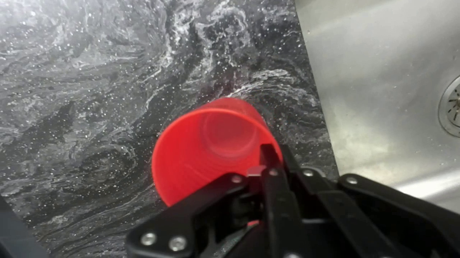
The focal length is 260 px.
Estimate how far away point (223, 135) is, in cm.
23.7
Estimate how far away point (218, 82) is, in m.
0.26
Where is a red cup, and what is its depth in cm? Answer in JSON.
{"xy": [208, 143], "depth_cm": 23.6}
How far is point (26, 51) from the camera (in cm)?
24.8
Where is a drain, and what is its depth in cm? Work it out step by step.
Pixel: (449, 104)
Endpoints: (449, 85), (449, 133)
Apparent size = 133 − 85 = 48 px
Real size ≈ 7.8 cm
Depth = focal length × real size / apparent size = 260 × 7.8 / 48 = 42.2 cm
